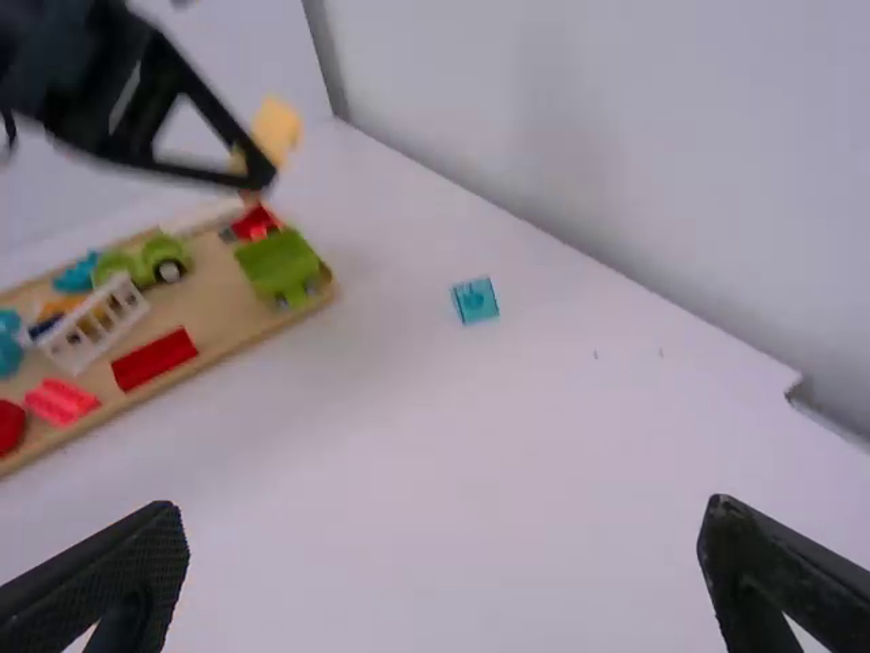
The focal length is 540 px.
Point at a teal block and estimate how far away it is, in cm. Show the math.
Position in the image: (476, 301)
Opposite edges: (470, 281), (480, 322)
Apparent span = √((480 - 470)² + (322 - 281)²) = 42 px
True span ≈ 3.6 cm
Depth = focal length × true span / apparent span = 540 × 3.6 / 42 = 46.3 cm
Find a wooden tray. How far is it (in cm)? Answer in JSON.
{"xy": [224, 313], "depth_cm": 50.2}
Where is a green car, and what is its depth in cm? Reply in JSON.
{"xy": [143, 263], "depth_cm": 54.0}
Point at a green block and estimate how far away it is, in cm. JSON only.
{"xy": [280, 265], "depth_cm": 48.4}
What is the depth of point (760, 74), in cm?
32.4
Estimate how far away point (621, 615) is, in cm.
27.5
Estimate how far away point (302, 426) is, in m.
0.395
